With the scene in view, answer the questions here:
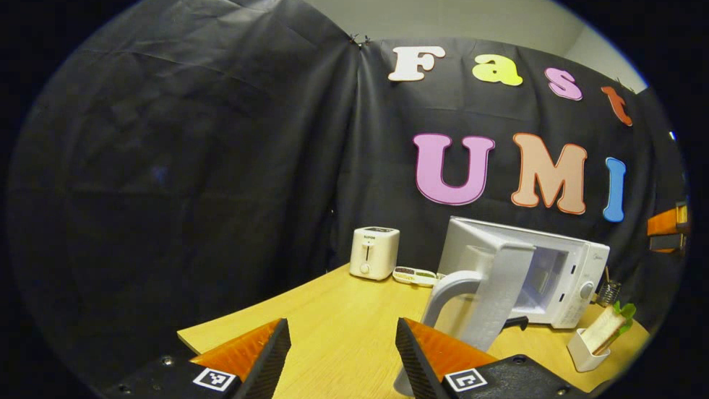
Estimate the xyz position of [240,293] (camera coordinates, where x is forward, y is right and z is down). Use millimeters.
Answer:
(545, -323, 298)

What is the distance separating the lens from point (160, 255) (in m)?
0.364

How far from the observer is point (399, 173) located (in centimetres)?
88.2

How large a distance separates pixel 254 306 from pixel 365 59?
1.299 m

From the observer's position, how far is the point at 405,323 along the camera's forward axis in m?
0.126

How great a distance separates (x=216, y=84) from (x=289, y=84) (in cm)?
27.0

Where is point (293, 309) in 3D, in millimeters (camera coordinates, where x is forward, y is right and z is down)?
(396, -121, 245)

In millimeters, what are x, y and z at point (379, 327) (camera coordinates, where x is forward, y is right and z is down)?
(361, 48, 264)

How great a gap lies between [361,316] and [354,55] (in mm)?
1282

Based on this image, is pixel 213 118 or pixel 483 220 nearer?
pixel 213 118

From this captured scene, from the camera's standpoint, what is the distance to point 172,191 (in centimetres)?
39.2

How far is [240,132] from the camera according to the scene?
0.535 metres

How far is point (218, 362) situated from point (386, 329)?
14.35 inches

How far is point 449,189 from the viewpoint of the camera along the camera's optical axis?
0.786 meters

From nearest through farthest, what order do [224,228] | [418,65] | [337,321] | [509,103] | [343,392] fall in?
[343,392] < [337,321] < [224,228] < [509,103] < [418,65]

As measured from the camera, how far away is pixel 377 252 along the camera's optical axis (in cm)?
64.1

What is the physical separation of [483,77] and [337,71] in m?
0.632

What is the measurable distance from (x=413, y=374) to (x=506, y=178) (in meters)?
0.804

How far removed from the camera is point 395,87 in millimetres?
924

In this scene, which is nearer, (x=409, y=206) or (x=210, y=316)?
(x=210, y=316)

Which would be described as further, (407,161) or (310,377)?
(407,161)

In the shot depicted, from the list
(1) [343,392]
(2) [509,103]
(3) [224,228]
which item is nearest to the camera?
(1) [343,392]

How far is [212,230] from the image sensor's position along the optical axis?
48.6 cm
